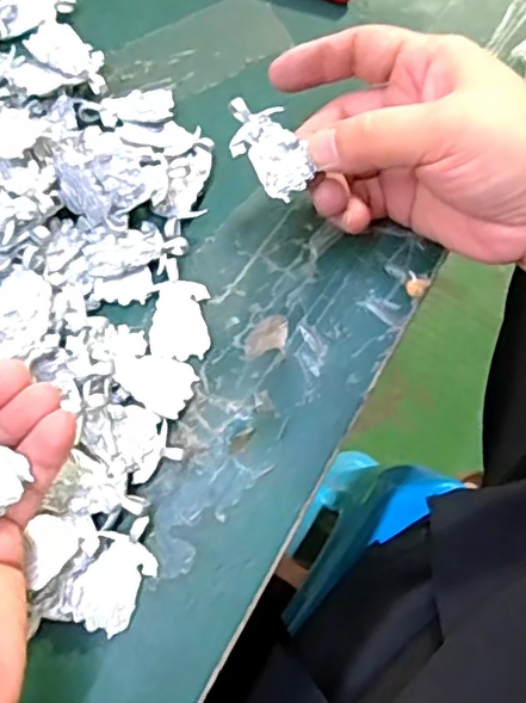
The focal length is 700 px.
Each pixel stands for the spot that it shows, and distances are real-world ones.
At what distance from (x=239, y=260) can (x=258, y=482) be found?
9.7 centimetres

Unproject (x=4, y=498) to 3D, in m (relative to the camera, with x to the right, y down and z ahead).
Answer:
(-0.085, 0.048, 0.233)

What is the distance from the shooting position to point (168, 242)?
0.304 m

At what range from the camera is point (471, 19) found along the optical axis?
0.341m

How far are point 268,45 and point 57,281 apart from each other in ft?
0.516

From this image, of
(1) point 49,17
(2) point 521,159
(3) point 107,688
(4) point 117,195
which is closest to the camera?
(2) point 521,159

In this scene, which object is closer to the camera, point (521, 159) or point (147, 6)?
point (521, 159)

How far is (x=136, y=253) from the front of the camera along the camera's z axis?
300 millimetres

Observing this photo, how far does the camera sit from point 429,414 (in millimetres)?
1021

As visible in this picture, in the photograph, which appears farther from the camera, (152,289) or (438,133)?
(152,289)

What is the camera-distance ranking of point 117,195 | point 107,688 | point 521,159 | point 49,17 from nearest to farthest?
point 521,159, point 107,688, point 117,195, point 49,17

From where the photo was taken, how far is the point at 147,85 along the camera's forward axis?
0.334 meters

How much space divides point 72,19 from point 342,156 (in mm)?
182

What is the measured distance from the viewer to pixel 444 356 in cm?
103.0

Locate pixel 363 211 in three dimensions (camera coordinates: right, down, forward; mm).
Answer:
(41, -57, 279)

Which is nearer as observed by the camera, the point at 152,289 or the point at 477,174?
the point at 477,174

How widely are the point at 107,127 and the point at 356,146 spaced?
128 millimetres

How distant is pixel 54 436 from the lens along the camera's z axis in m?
0.233

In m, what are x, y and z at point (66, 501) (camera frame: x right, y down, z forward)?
(-0.074, 0.056, 0.267)

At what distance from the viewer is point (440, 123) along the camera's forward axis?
234 millimetres

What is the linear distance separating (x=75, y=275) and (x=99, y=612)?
0.137 m

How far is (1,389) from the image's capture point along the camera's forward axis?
0.241m

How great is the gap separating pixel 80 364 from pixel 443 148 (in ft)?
0.524
